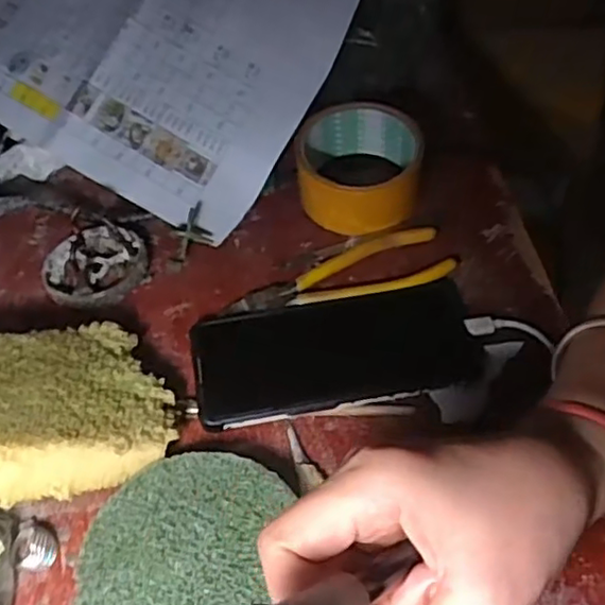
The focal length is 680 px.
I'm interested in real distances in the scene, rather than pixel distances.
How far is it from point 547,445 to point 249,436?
7.46 inches

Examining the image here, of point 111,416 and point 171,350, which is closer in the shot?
point 111,416

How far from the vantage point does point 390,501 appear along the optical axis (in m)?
0.214

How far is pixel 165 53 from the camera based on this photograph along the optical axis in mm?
530

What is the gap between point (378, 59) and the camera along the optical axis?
1.810 feet

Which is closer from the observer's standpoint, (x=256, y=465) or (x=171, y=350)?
(x=256, y=465)

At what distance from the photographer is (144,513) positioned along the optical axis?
33.4cm

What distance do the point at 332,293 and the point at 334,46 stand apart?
18.4 cm

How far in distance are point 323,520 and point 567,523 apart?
83 millimetres

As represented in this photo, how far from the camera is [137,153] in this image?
51.8 cm

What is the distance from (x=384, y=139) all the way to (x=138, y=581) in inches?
13.75

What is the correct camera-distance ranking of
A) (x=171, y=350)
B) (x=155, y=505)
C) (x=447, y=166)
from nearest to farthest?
(x=155, y=505)
(x=171, y=350)
(x=447, y=166)

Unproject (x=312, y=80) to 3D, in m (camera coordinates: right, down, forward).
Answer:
(0.008, -0.161, 0.508)

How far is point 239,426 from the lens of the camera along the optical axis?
37.6 centimetres

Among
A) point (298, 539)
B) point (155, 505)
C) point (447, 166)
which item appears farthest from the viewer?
point (447, 166)

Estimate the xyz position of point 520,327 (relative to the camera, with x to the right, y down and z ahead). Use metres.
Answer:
(0.134, 0.016, 0.412)

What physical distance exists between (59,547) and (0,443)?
7.0 centimetres

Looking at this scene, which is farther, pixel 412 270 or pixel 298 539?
pixel 412 270

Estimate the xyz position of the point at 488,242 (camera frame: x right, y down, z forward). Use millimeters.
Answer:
(129, -41, 470)

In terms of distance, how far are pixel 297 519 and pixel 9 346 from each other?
8.73 inches

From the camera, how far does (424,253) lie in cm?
46.9

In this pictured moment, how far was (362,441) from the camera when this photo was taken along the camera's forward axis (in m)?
0.381

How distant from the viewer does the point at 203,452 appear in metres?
0.351
